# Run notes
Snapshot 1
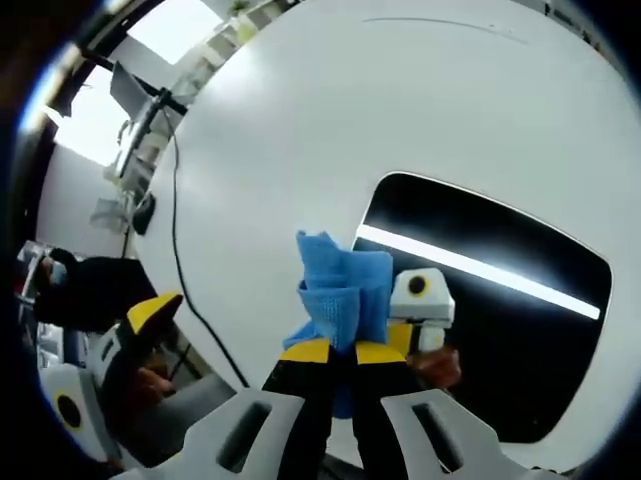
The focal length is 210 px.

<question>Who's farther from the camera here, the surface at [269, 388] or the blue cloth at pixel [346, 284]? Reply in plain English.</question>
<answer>The blue cloth at pixel [346, 284] sits farther back.</answer>
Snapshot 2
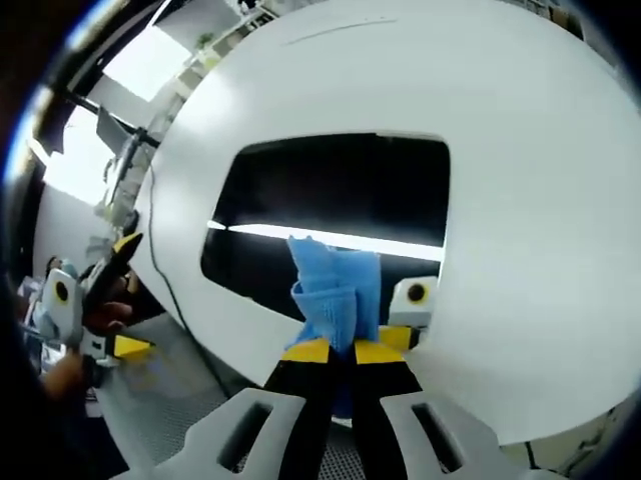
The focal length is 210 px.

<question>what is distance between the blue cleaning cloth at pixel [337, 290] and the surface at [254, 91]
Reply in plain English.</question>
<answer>My estimate is 363 millimetres.</answer>
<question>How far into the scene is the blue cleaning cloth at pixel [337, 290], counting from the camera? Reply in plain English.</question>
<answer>Depth: 98 millimetres.</answer>
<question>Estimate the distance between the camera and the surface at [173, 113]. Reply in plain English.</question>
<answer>It's about 2701 millimetres away.</answer>
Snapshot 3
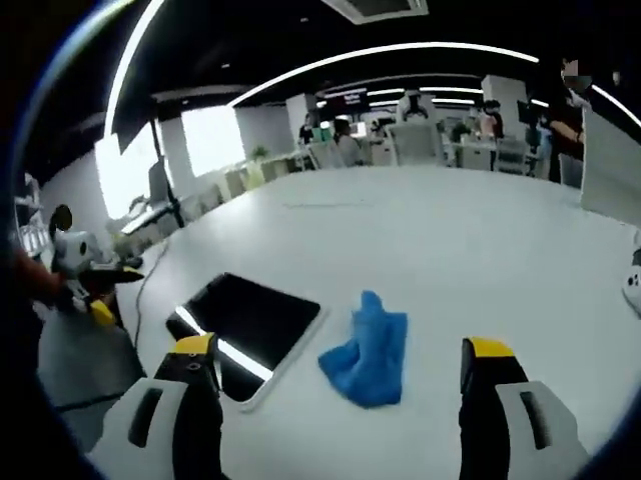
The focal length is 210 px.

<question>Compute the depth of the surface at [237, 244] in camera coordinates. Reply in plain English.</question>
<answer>It's roughly 476 millimetres from the lens.</answer>
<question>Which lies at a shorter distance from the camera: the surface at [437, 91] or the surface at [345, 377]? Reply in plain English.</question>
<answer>That's the surface at [345, 377].</answer>
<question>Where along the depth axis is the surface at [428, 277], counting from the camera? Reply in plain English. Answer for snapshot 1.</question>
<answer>It's 114 millimetres away.</answer>
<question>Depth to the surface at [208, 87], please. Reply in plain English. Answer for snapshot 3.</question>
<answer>Roughly 3234 millimetres.</answer>
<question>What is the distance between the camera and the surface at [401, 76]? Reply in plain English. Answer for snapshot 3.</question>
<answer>It's roughly 4120 millimetres from the lens.</answer>
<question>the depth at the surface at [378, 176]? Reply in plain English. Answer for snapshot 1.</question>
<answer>149 millimetres, roughly.</answer>
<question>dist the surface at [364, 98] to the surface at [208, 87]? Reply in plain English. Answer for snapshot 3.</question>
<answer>That's roughly 3764 millimetres.</answer>
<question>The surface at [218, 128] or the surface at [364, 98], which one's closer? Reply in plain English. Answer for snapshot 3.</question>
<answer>The surface at [364, 98] is the nearer one.</answer>
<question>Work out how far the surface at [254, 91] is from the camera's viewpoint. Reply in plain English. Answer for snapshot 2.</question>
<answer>That's 276 millimetres.</answer>
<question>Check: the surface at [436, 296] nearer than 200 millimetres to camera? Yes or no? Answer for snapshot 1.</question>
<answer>yes</answer>
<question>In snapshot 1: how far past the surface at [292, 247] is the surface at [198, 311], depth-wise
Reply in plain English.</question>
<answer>Around 36 millimetres deeper.</answer>
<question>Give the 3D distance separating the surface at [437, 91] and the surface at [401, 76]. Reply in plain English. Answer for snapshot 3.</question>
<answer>1085 millimetres or so.</answer>
